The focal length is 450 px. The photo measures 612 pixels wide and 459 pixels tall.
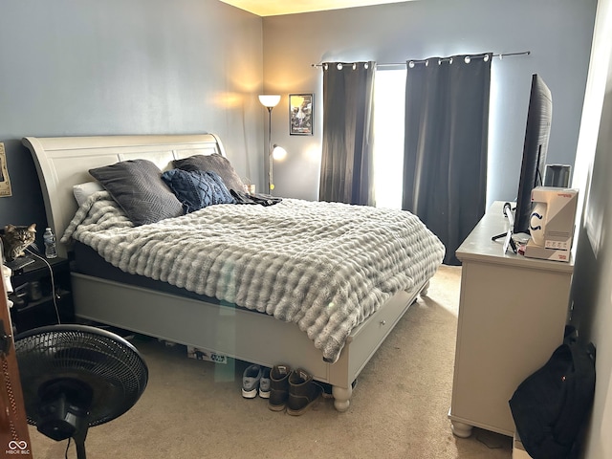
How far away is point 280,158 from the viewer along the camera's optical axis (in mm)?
5027

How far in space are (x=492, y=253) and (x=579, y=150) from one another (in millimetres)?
2306

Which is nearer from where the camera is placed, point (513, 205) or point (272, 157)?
point (513, 205)

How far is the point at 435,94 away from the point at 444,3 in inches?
31.5

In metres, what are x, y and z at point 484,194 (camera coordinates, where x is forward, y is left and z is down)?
(4.05, -1.60, -0.31)

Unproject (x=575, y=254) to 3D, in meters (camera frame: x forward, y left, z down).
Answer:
(2.41, -1.43, 0.13)

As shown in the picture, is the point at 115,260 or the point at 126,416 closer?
the point at 126,416

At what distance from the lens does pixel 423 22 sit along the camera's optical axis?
415 cm

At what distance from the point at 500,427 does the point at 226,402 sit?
122 centimetres

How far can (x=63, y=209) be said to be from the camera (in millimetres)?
2762

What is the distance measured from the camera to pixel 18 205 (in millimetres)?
2729

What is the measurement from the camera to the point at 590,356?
1.50 meters

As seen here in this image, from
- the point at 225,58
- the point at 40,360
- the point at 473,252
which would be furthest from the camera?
the point at 225,58

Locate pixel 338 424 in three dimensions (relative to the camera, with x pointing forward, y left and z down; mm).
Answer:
(2021, -148, 870)

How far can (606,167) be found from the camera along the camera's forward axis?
1.80 meters

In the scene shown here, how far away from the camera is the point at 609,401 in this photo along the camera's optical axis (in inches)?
46.1

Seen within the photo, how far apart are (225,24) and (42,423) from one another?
4.02 metres

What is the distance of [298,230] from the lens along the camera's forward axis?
2627mm

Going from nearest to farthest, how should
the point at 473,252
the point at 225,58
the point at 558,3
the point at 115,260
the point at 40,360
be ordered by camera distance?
the point at 40,360 < the point at 473,252 < the point at 115,260 < the point at 558,3 < the point at 225,58

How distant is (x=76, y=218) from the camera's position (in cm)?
272

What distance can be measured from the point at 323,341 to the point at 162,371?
1.02 meters

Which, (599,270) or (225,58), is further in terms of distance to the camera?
(225,58)

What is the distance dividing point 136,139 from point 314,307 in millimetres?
2109
